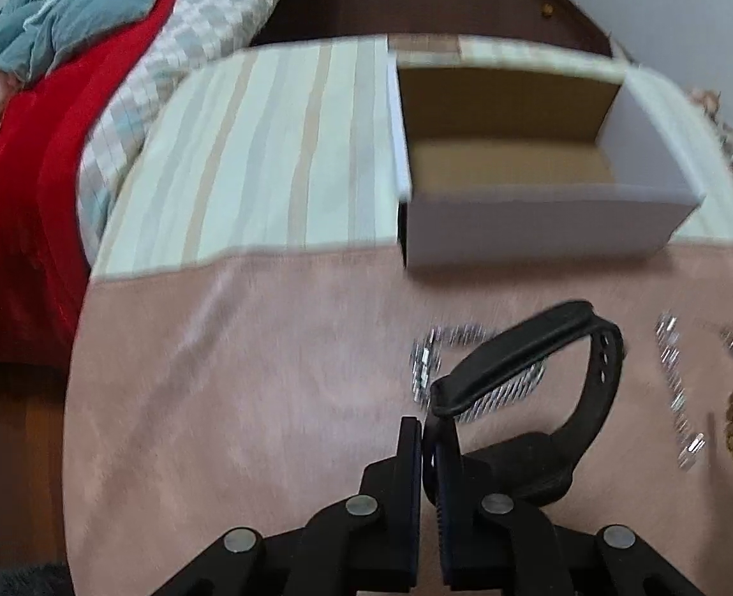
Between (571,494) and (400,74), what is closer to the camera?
(571,494)

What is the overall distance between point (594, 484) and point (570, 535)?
14.2 centimetres

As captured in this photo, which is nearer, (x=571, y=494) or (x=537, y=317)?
(x=537, y=317)

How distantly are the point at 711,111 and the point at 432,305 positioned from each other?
31.48 inches

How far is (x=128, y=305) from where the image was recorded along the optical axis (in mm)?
245

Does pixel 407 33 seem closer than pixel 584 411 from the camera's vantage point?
No

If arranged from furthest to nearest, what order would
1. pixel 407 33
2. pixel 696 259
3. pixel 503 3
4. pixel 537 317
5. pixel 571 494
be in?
pixel 503 3 → pixel 407 33 → pixel 696 259 → pixel 571 494 → pixel 537 317

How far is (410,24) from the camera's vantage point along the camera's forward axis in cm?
119.4

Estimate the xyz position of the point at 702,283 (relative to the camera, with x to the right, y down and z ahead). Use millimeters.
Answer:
(248, -16, 213)

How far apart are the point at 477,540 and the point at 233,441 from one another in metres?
0.17

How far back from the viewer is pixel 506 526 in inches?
2.59

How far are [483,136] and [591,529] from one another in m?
0.28

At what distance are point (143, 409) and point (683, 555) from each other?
1.153 feet

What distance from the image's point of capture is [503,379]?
101mm

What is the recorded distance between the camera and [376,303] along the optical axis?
228 millimetres

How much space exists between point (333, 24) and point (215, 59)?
1.10 m

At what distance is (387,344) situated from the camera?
0.22 metres

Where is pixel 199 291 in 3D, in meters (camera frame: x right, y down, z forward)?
(-0.111, -0.005, 0.243)

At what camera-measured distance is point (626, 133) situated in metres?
0.23

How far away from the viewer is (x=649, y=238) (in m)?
0.20

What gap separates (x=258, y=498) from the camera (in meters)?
0.19

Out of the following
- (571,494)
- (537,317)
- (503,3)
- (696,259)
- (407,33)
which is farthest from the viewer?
(503,3)

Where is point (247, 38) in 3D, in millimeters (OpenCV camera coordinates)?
(-195, -394, 484)
